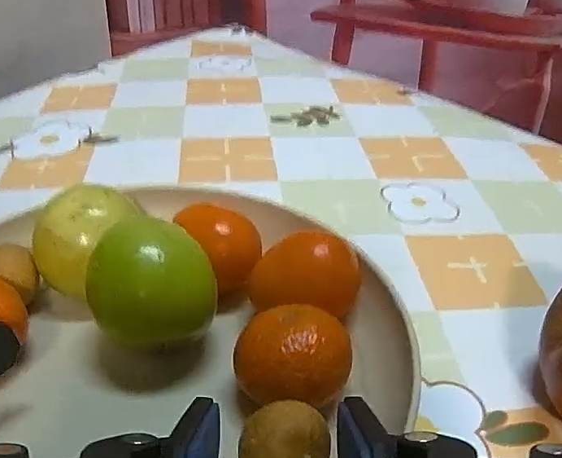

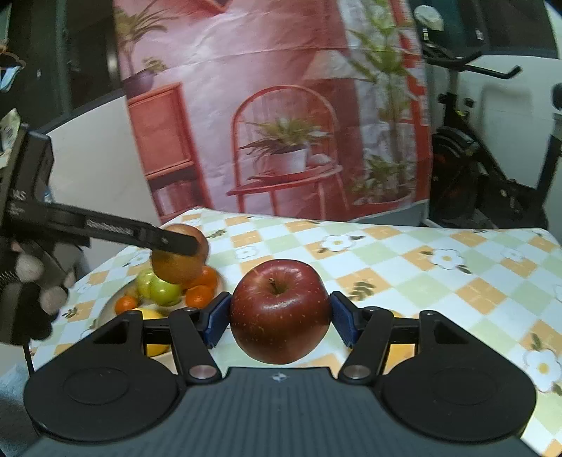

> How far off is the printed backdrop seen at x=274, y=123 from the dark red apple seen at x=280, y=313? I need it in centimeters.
87.4 centimeters
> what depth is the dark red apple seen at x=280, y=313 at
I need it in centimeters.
11.1 centimeters
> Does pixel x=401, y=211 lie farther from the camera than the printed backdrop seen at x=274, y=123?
Yes
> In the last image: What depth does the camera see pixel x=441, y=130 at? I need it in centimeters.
103.2 centimeters
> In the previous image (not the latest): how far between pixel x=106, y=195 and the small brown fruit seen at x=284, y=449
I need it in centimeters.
12.5 centimeters
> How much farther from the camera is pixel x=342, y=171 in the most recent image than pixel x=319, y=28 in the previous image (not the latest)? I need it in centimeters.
22.9 centimeters
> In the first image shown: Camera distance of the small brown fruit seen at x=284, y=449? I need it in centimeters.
15.8 centimeters
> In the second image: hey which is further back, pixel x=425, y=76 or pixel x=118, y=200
Pixel x=118, y=200
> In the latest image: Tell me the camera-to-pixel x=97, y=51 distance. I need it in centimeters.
89.2 centimeters
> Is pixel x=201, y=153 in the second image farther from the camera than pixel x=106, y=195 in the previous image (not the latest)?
Yes
